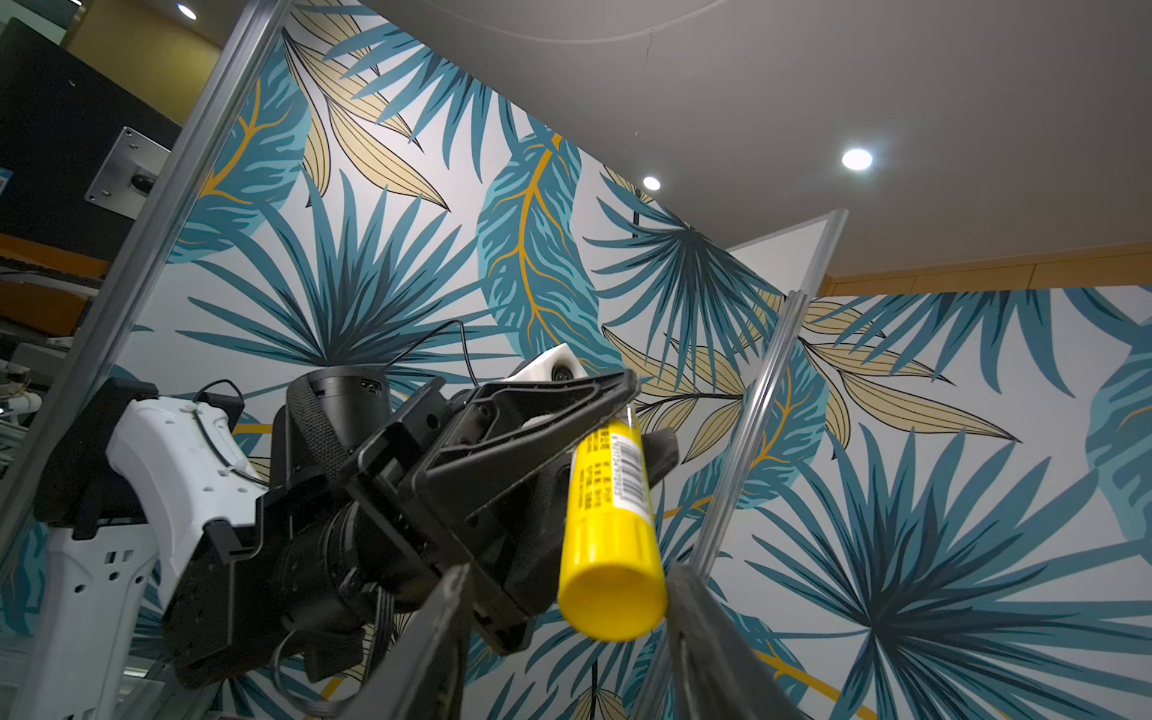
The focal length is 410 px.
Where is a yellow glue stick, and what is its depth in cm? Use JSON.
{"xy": [614, 596], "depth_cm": 9.4}
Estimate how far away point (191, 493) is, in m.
0.253
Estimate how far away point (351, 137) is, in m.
0.597
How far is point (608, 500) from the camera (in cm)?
10.7
